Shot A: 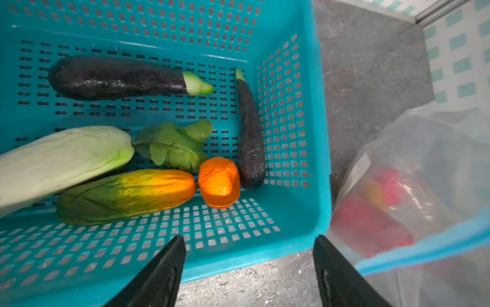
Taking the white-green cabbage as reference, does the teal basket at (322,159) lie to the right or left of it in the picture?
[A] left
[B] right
[B]
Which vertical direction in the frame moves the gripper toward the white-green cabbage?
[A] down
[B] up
[B]
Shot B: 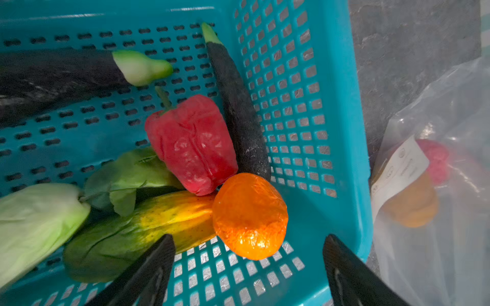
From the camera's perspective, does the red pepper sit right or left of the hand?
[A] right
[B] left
[B]
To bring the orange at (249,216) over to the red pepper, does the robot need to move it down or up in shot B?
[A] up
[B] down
[A]
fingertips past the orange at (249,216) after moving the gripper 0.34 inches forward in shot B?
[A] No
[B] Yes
[A]
